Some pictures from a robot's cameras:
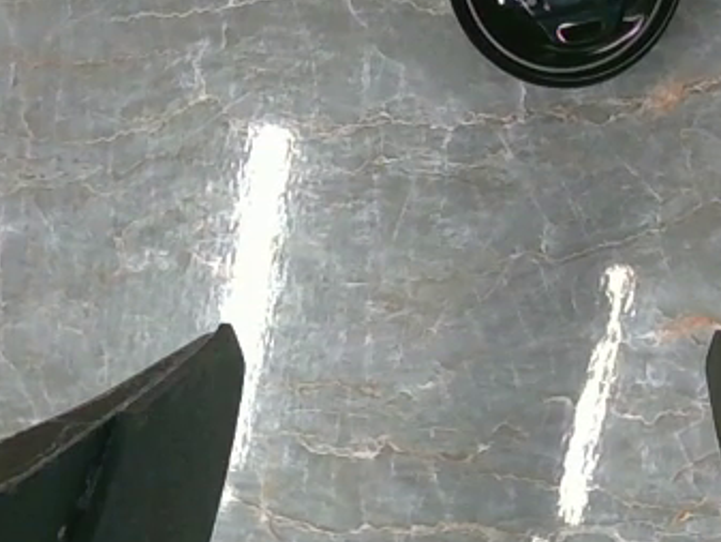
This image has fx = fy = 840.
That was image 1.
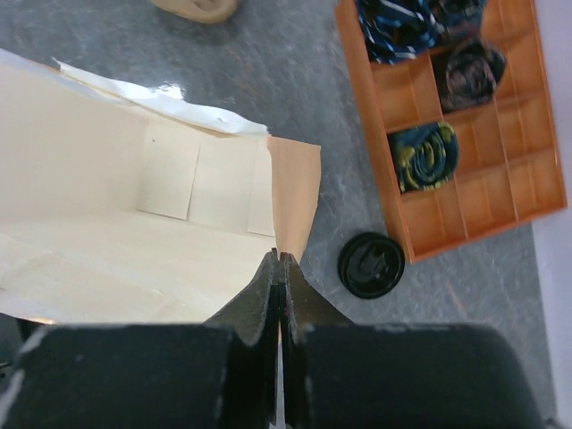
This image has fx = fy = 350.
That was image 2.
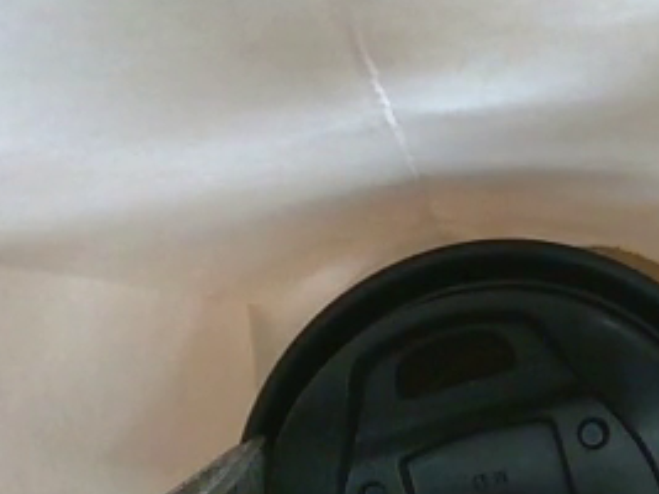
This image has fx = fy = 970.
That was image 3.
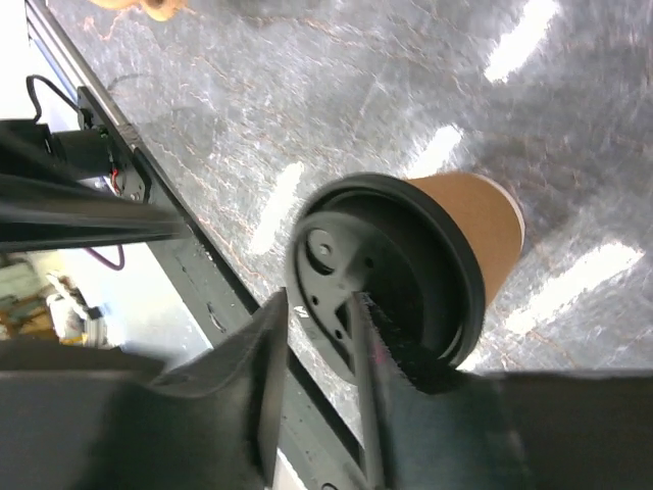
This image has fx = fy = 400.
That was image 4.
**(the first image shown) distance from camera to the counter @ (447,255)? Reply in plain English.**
About 14.8in from the camera.

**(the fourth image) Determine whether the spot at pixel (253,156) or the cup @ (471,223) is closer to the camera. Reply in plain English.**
I'd say the cup @ (471,223).

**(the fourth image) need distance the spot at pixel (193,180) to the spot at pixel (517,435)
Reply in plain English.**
Close to 16.7in.

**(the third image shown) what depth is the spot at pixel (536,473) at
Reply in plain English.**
It's roughly 5.7in from the lens.

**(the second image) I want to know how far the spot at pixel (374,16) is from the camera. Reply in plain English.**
16.6in, roughly.

